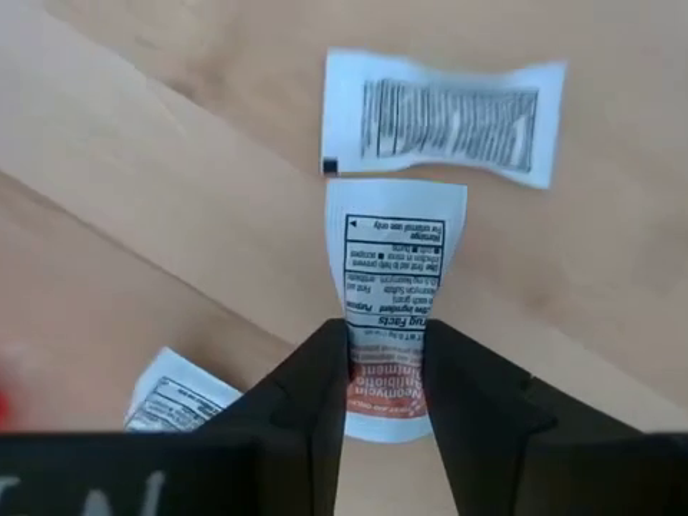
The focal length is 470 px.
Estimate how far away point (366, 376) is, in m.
0.11
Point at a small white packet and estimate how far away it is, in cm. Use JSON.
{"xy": [393, 287], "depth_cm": 10.4}
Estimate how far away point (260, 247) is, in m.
0.14
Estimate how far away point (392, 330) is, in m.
0.11
